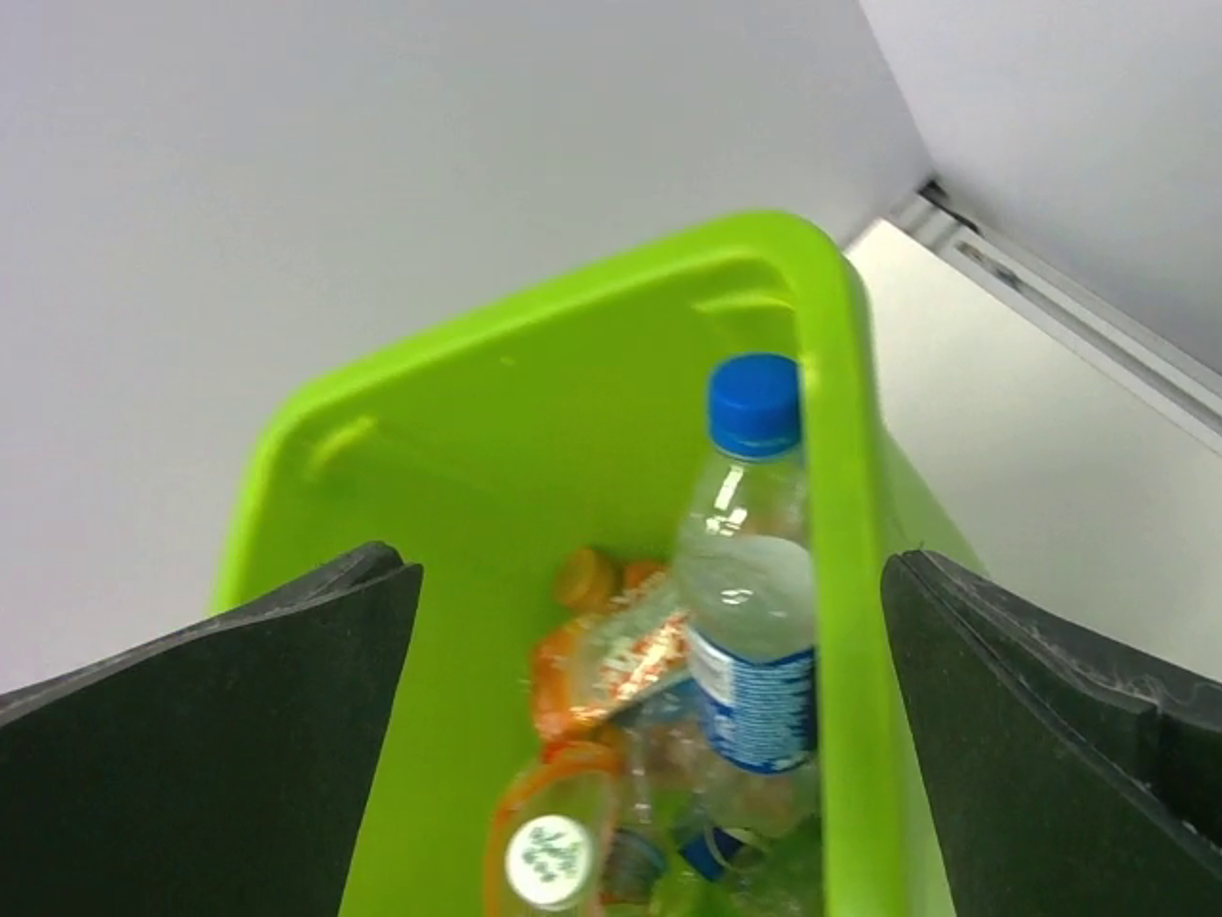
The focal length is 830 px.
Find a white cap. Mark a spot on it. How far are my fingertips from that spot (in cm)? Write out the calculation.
Where the fingertips would meet: at (645, 559), depth ≈ 14.9 cm
White cap: at (547, 851), depth ≈ 29.4 cm
Forward = object depth - fingertip depth = 29.4 - 14.9 = 14.5 cm
Right of the fingertips ≈ -3.8 cm
Down from the fingertips ≈ 12.2 cm
Total distance = sqrt(forward^2 + right^2 + down^2) = sqrt(14.5^2 + (-3.8)^2 + 12.2^2) = 19.3 cm
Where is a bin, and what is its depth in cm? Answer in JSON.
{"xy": [497, 447], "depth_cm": 40.4}
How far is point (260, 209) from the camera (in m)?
0.47
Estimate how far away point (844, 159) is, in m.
0.66
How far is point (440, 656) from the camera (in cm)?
43.5
